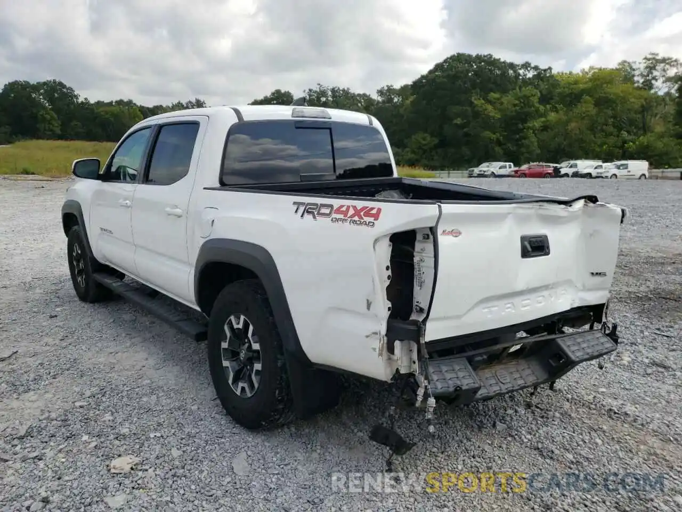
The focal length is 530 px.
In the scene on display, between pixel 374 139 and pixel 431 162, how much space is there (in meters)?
70.8

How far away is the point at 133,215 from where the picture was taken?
15.0ft

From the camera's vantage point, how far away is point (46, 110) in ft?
243

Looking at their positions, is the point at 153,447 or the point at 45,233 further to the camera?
the point at 45,233

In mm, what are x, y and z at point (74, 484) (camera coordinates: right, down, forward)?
(-1392, 1189, 2783)

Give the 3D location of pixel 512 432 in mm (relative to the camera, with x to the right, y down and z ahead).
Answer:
(1048, 1077, 3260)

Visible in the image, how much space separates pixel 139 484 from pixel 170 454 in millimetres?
281

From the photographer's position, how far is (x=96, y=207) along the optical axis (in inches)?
214

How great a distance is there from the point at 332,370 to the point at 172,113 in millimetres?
2820

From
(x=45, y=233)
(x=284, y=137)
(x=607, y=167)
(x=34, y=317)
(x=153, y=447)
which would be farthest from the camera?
(x=607, y=167)

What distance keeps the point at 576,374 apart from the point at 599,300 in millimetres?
1063

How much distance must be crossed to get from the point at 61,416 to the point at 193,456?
109 centimetres

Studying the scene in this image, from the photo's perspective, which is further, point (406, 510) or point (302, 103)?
point (302, 103)

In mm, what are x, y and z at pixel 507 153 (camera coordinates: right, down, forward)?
(21456, -13217, 68688)

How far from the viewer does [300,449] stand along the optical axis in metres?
3.10

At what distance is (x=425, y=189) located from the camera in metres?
4.36

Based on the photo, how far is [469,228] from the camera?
2527mm

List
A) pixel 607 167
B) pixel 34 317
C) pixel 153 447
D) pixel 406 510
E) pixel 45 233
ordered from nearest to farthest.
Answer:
pixel 406 510 → pixel 153 447 → pixel 34 317 → pixel 45 233 → pixel 607 167

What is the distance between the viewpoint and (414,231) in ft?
8.18

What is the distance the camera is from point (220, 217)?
338 cm

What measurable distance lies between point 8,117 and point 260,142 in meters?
85.6

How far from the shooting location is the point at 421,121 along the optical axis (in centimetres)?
7781

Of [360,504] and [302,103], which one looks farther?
[302,103]
